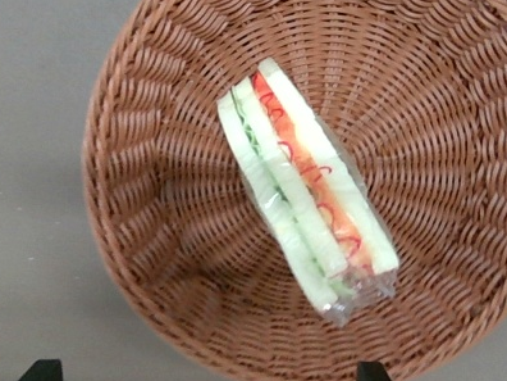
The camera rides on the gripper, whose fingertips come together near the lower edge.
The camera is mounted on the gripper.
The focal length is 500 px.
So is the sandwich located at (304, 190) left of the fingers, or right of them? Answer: The sandwich located at (304, 190)? right.
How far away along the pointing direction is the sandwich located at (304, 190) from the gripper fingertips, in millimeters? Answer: That'd be 94 mm.
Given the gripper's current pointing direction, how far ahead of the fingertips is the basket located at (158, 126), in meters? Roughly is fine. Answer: Around 0.18 m to go.
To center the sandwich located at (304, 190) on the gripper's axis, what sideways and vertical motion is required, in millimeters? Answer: You'd move 39 mm right and 47 mm up.
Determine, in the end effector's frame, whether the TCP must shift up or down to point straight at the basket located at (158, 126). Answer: It's up in the gripper's frame.
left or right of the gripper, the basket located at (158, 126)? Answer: left
